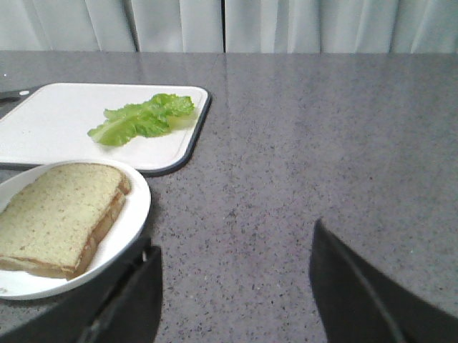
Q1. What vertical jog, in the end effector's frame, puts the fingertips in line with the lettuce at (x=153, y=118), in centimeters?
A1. down 4.3 centimeters

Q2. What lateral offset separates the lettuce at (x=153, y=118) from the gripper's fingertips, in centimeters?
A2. left 10.9 centimeters

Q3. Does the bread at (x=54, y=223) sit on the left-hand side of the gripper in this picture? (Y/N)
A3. Y

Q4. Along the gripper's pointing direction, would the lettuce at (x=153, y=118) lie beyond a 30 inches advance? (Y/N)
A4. N

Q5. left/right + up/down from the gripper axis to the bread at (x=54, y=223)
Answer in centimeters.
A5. left 16.6 centimeters and down 9.9 centimeters

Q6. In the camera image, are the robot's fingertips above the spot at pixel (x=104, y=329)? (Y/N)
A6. Y

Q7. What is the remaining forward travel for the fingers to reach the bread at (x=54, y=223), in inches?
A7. 7.6 inches

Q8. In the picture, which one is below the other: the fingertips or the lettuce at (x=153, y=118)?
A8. the fingertips

